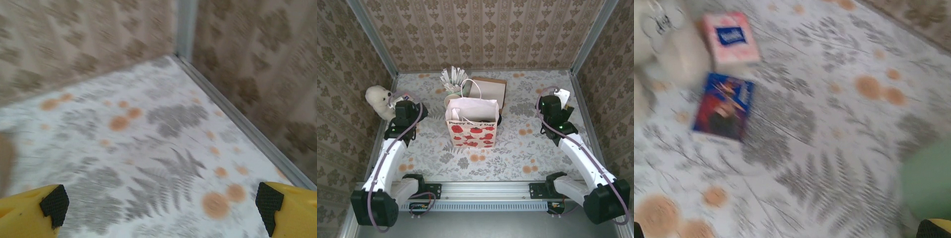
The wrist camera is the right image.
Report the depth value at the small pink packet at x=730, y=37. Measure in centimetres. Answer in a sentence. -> It's 32.8 cm away.
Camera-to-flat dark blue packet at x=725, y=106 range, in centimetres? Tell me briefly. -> About 28.4 cm from the camera.
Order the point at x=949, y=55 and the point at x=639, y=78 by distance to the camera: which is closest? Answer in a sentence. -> Pretty sure it's the point at x=639, y=78.
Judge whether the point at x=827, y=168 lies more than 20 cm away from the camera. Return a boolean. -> True
